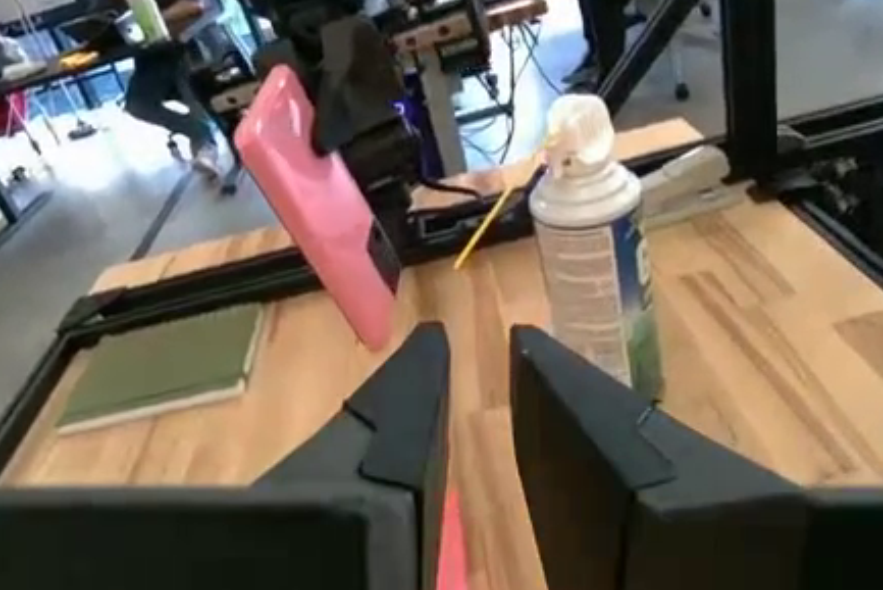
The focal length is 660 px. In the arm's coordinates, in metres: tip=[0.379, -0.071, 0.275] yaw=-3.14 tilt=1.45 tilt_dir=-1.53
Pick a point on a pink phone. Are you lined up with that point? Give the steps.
Pink phone: at (306, 180)
Going straight down, the gripper lands: below the image
Offset right in the image ≈ -0.077 m
Offset up in the image ≈ 0.204 m
Image right, in the arm's axes = (cos(yaw), sin(yaw)) = (cos(-3.14), sin(-3.14)) = (-1.000, -0.002)
Image up, in the arm's axes = (-sin(yaw), cos(yaw)) = (0.002, -1.000)
Move = offset right × image right + offset up × image up = -0.077 × (-1.000, -0.002) + 0.204 × (0.002, -1.000) = (0.077, -0.204) m
New position = tip + move = (0.379, -0.071) + (0.077, -0.204) = (0.456, -0.275) m
Length of the move = √(0.077² + (-0.204)²) = 0.218 m
Lined up (within 0.02 m)? 0.218 ≥ 0.02, so no
